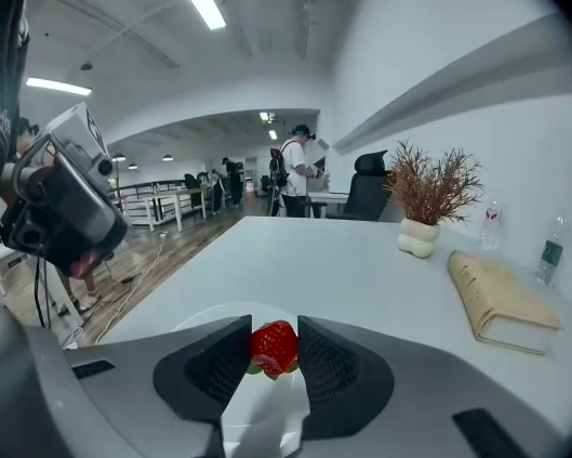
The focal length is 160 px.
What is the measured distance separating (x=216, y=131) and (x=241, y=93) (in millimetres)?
1775

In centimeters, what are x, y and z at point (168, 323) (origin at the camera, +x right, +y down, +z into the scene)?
(-13.6, 10.8, 14.6)

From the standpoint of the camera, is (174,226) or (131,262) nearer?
(131,262)

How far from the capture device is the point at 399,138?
102.9cm

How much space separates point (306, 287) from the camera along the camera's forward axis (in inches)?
9.31

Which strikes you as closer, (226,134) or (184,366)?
(184,366)

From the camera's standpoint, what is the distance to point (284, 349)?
0.311 feet

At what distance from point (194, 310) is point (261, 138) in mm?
4531

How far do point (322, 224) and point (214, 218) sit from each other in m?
3.767

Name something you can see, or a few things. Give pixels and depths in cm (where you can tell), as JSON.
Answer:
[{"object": "red strawberry", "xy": [273, 347], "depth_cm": 9.3}, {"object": "dried plant", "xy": [430, 198]}, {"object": "tan book", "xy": [499, 295]}]

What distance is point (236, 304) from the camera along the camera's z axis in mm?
178

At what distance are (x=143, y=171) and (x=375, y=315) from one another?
607.9 centimetres

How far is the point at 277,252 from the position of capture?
35.0cm

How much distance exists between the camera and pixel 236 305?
17.6cm

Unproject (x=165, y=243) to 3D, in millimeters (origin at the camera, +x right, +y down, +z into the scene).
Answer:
(-1874, 198, 2195)

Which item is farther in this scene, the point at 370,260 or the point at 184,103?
the point at 184,103

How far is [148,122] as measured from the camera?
8.000 ft

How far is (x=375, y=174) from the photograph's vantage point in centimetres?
113.9
